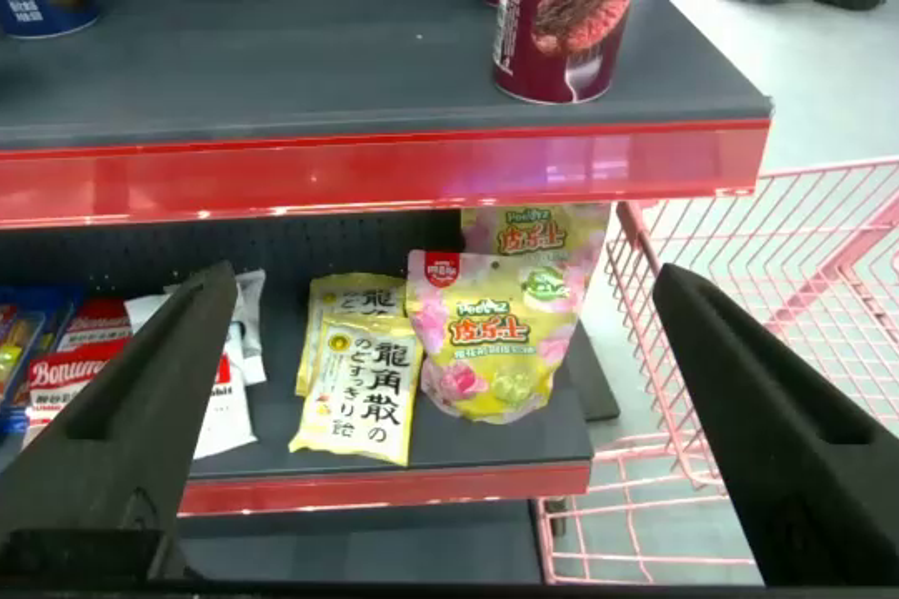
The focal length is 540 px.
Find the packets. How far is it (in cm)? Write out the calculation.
Location: (355, 383)
Opposite edges: (313, 380), (413, 394)
Size in the image = √((413 − 313)² + (394 − 380)²) = 101 px
True size ≈ 12.0 cm
Depth = focal length × true size ÷ size in the image = 540 × 12.0 ÷ 101 = 64.2 cm
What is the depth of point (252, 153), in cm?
27.5
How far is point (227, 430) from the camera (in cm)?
61.2
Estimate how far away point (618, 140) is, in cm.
28.1
